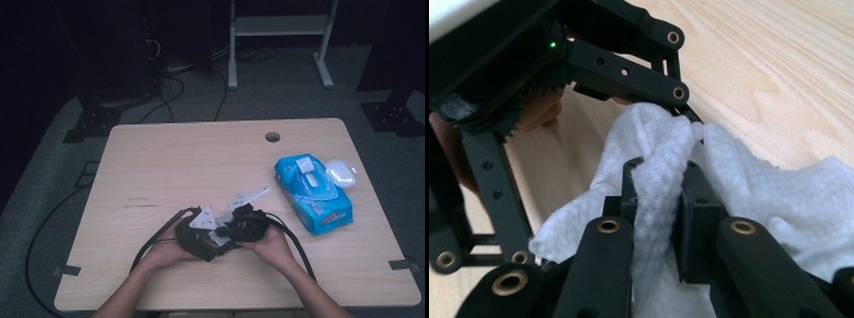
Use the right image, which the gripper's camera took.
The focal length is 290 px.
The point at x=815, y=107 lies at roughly 16 cm from the camera.
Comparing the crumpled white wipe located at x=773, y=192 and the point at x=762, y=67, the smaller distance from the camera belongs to the crumpled white wipe located at x=773, y=192.
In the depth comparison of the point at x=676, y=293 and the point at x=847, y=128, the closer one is the point at x=676, y=293.
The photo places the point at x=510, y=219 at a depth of 10 cm.
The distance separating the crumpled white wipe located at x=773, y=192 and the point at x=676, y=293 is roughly 4 cm.
